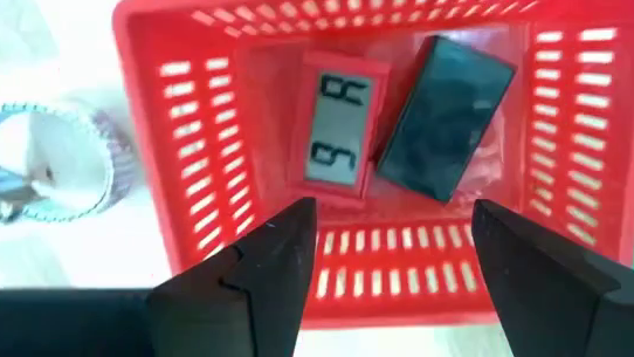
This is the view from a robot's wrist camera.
Q1. To drag the basket near column 560, row 13 across to the black rectangle, does it go up or down in the image?
(A) up (B) down
A1. (B) down

Q2. which direction does the basket near column 560, row 13 have to move sideways to be centered in the pic?
(A) right (B) left
A2. (B) left

Q3. Is the black rectangle under 10 mm across?
(A) No (B) Yes
A3. (A) No

Q4. In the camera view, which way is the basket near column 560, row 13 from the black rectangle: left or right?
(A) right (B) left
A4. (A) right

